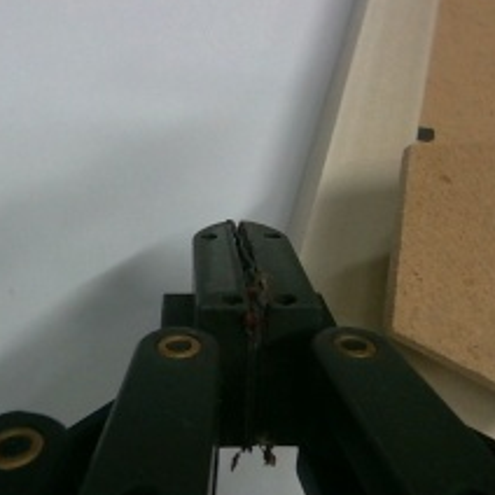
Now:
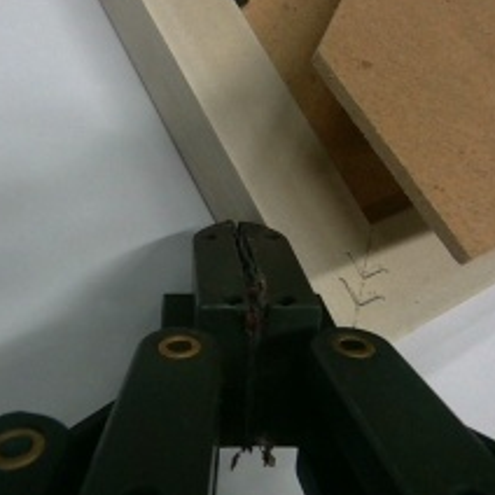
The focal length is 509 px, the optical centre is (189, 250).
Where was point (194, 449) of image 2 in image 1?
on the gripper
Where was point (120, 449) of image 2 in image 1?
on the gripper
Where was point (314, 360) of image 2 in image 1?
on the gripper
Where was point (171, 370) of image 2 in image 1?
on the gripper
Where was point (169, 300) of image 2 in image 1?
on the gripper
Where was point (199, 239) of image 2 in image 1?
on the gripper
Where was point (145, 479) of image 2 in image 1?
on the gripper
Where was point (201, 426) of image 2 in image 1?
on the gripper
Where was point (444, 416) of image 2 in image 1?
on the gripper
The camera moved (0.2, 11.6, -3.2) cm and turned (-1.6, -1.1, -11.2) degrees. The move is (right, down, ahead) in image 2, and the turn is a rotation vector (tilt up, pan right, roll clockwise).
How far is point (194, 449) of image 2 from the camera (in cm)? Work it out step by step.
Match in image 1: it moves with the camera, so can't triangulate
Depth by eye ≈ 5.4 cm
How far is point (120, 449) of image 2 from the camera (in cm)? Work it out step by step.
Match in image 1: it moves with the camera, so can't triangulate
Depth by eye ≈ 5.4 cm
